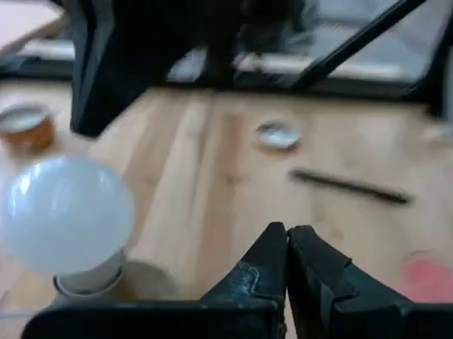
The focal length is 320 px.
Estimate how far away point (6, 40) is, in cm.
72.6
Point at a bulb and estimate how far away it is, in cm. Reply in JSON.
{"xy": [64, 213], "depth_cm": 14.8}
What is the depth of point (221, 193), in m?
0.36
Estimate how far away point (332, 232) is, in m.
0.33
